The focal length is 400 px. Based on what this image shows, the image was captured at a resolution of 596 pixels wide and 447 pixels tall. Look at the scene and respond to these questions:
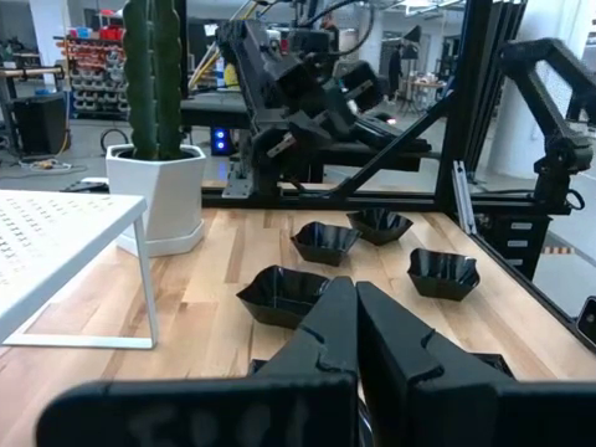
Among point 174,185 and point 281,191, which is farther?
point 281,191

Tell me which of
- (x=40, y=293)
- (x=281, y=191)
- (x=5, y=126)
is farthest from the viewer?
(x=5, y=126)

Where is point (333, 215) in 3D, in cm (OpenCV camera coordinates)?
(7.4, -1.6, 82.6)

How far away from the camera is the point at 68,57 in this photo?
13.114 ft

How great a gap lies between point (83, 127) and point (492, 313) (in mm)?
4994

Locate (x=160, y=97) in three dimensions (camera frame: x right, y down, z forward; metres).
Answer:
(-0.193, -0.178, 0.581)

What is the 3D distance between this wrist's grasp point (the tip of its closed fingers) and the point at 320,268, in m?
0.518

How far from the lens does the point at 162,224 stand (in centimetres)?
61.7

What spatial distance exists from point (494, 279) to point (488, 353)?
0.597 feet

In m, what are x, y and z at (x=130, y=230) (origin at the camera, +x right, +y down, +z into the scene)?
(-0.252, 0.011, 0.625)

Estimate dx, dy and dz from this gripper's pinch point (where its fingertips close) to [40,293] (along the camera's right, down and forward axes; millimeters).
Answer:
(-163, 20, 127)

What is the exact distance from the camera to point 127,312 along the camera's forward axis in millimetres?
494

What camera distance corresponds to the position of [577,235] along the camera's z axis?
2.558 m

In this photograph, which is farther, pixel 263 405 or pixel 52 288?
pixel 52 288

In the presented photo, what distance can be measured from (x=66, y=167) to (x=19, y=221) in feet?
11.987

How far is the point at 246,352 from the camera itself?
0.436 metres

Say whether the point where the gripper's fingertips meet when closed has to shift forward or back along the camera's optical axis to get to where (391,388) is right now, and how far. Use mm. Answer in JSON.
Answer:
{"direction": "back", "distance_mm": 38}

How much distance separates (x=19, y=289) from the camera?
229 mm

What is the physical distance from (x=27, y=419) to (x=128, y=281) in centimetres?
22.2

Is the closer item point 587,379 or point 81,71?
point 587,379

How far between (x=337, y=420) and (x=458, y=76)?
874mm

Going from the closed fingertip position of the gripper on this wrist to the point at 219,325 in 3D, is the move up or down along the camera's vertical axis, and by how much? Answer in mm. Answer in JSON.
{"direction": "down", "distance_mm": 100}

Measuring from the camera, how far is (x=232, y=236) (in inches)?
27.34

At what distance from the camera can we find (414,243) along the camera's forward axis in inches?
28.35

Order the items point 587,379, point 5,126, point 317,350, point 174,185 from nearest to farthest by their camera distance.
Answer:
point 317,350, point 587,379, point 174,185, point 5,126

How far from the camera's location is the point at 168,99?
590 mm

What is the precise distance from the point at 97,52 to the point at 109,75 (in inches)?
8.53
